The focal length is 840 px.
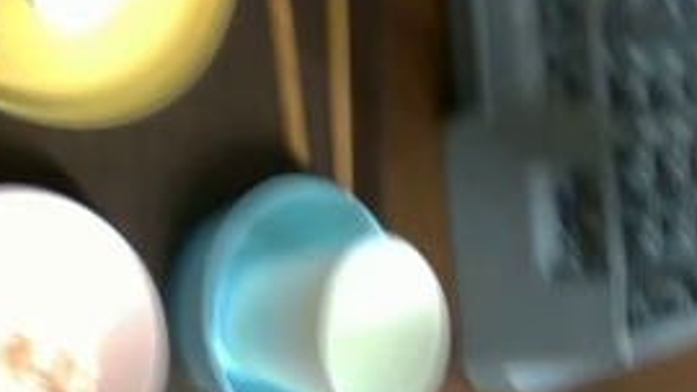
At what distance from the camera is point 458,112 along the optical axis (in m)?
0.540

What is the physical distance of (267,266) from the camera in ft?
1.220

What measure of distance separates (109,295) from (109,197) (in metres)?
0.057

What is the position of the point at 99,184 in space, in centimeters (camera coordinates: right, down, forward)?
(-11.1, -0.5, 36.3)

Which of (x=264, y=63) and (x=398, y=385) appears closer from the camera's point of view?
(x=398, y=385)

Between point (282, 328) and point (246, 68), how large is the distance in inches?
5.75

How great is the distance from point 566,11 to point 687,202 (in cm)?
27.0

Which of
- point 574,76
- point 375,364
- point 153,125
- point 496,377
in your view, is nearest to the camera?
point 375,364

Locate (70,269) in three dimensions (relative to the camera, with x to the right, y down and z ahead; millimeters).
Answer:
(-112, 30, 324)

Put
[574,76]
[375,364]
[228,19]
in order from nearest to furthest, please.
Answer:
[375,364] → [228,19] → [574,76]

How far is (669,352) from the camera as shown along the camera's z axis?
2.387 feet

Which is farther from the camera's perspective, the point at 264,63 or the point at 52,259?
the point at 264,63

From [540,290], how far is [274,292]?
20.1 centimetres

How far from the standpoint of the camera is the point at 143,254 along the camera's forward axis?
37.7cm

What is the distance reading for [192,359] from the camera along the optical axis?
1.248 ft

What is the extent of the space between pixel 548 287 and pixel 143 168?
245mm

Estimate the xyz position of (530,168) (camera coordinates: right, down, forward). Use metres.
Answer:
(0.098, -0.015, 0.502)

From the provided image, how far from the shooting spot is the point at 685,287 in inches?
27.46

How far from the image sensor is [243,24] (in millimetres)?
430

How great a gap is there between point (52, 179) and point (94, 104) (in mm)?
39

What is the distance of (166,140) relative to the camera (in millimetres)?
391

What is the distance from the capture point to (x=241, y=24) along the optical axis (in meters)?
0.429

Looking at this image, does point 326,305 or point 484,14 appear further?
point 484,14
